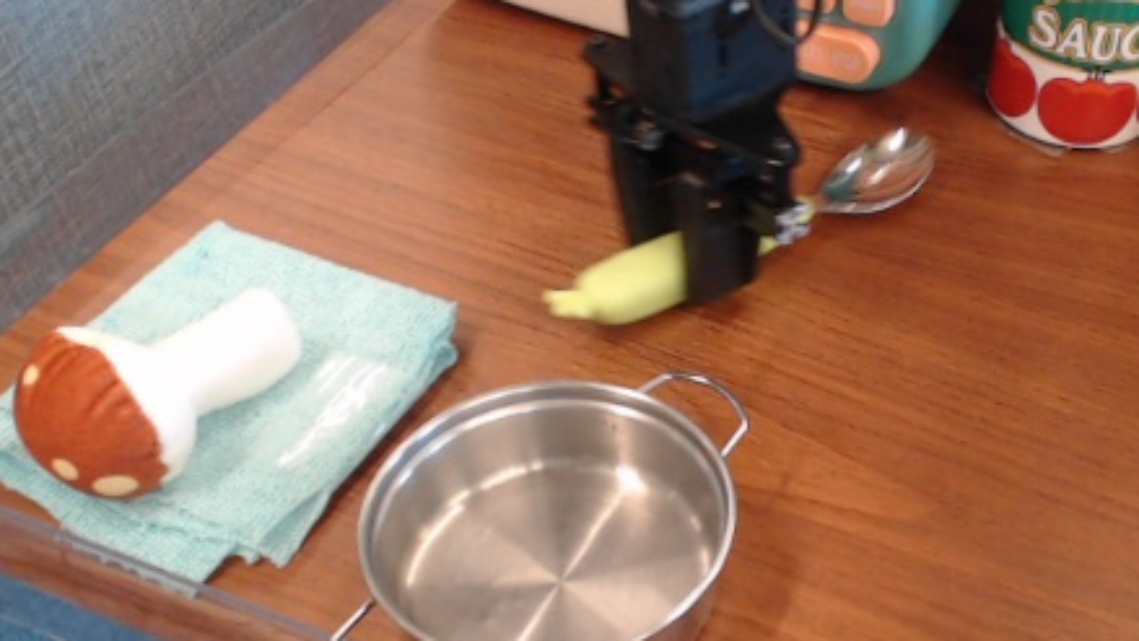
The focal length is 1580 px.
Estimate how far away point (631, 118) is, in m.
0.501
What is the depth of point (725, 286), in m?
0.511
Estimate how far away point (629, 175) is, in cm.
50.6
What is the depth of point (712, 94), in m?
0.474
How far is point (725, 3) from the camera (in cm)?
46.0
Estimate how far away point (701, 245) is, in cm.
49.2
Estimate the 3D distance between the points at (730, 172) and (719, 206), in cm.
1.1
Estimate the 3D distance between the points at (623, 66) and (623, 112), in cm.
1.5
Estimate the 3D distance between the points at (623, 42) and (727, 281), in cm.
8.4
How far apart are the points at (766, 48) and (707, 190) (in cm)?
4.8
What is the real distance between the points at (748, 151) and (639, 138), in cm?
4.4
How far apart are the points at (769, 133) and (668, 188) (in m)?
0.067
